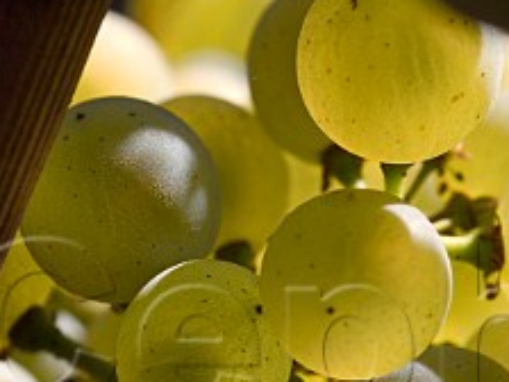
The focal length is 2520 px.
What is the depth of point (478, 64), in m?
0.15
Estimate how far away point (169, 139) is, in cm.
15.8
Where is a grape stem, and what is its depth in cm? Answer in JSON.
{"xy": [60, 346], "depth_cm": 16.8}
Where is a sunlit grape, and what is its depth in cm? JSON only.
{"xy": [121, 198], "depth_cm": 15.7}
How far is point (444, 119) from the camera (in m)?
0.16
